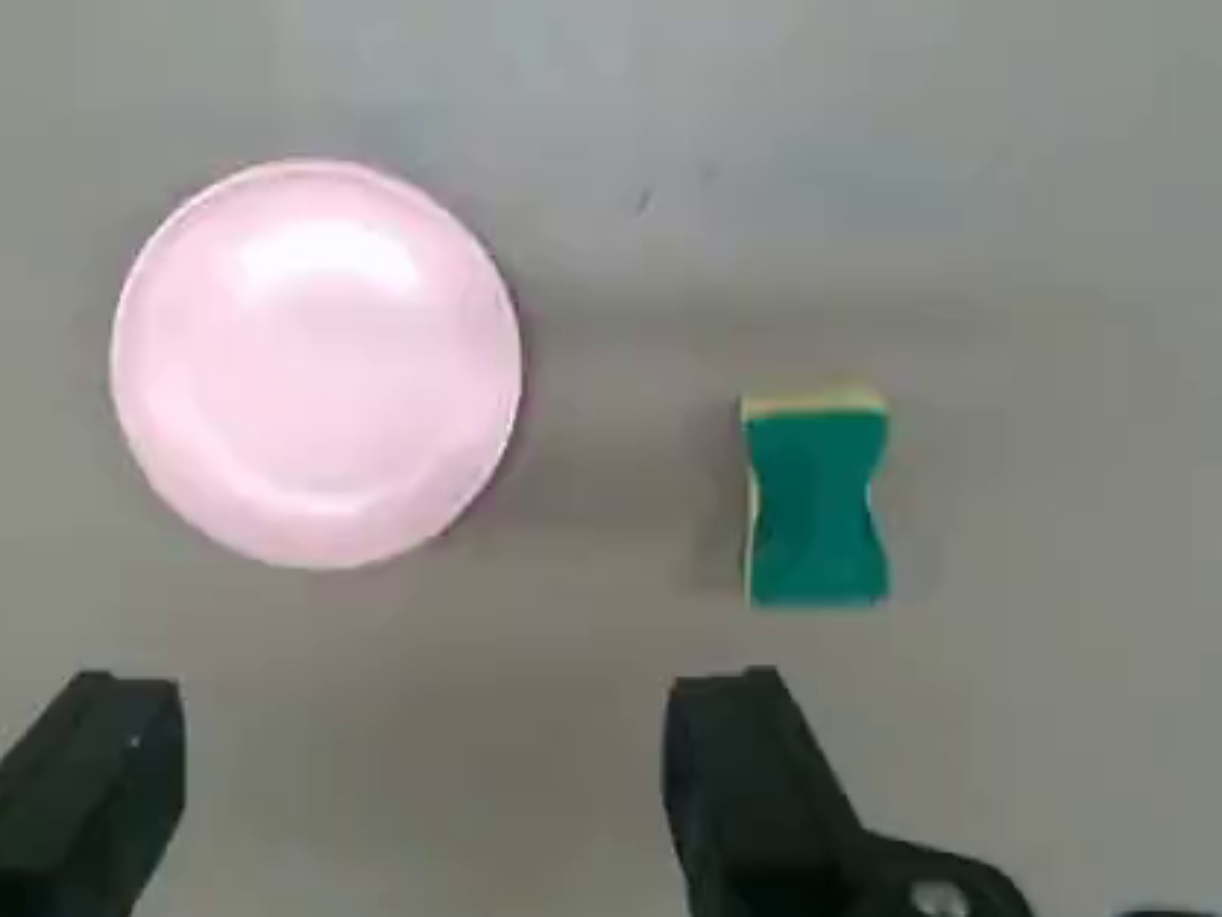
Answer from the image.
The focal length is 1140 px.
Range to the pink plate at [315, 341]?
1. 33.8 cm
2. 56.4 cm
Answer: 2. 56.4 cm
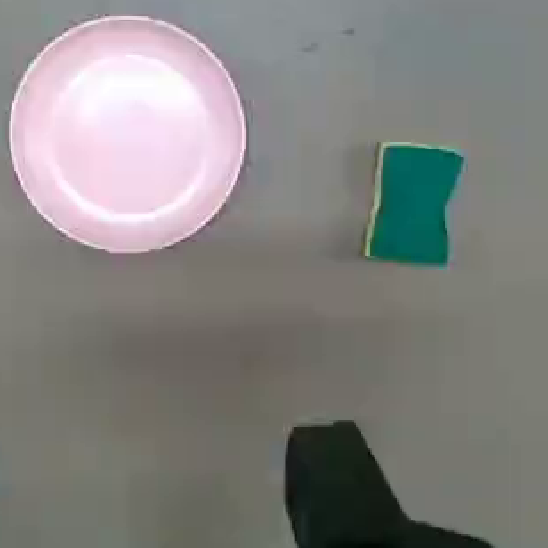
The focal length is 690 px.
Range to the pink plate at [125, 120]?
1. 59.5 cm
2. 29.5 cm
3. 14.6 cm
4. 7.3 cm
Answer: 1. 59.5 cm
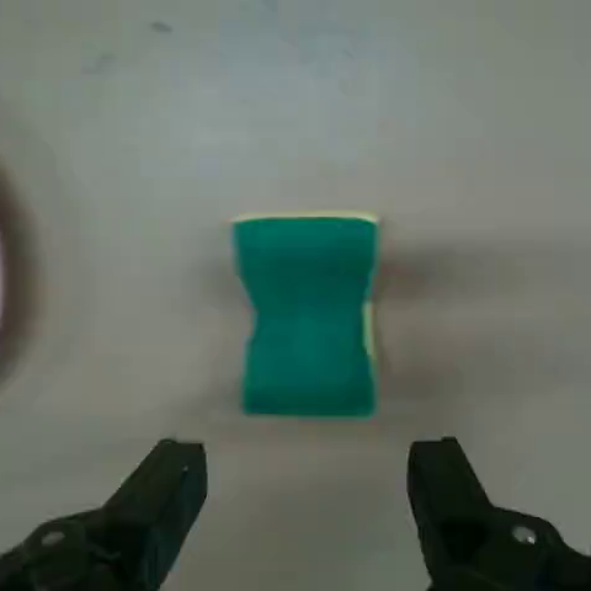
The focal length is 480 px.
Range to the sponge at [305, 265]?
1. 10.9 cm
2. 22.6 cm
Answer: 2. 22.6 cm
